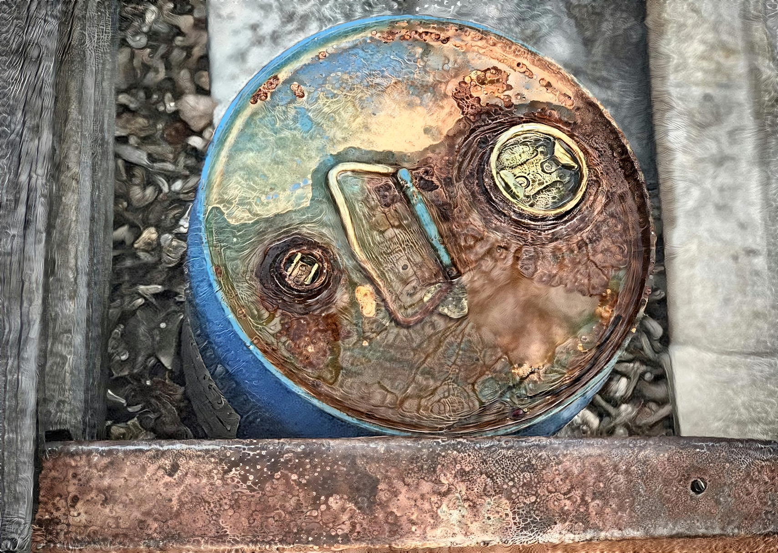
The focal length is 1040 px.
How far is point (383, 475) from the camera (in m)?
0.616
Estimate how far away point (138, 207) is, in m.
0.790
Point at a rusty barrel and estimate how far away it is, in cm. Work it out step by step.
Position in the image: (414, 238)
Opposite edges: (188, 265), (647, 211)
Size in the image = √((647 - 188)² + (265 - 211)²) = 462 px
Actual size ≈ 29.9 cm
Depth = focal length · actual size / size in the image = 1040 · 29.9 / 462 = 67.3 cm
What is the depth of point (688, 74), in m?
0.843
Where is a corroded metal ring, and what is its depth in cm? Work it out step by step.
Position in the image: (539, 169)
Opposite edges: (499, 138), (580, 200)
Size in the image = √((580 - 499)² + (200 - 138)²) = 102 px
Actual size ≈ 6.6 cm
Depth = focal length · actual size / size in the image = 1040 · 6.6 / 102 = 67.3 cm
